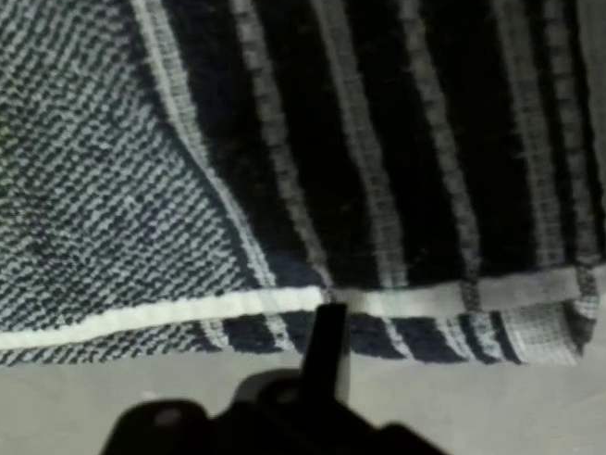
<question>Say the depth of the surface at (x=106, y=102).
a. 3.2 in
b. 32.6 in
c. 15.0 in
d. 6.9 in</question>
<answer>d</answer>
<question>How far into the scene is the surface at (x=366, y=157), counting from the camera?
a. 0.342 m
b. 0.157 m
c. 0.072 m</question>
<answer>b</answer>
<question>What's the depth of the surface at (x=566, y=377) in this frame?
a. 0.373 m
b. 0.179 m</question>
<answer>b</answer>
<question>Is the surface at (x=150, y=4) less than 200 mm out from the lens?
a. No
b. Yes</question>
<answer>b</answer>
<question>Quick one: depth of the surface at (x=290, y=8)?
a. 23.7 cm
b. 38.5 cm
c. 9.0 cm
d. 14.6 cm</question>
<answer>d</answer>
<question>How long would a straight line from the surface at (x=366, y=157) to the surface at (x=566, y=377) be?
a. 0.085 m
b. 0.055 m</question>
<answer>a</answer>
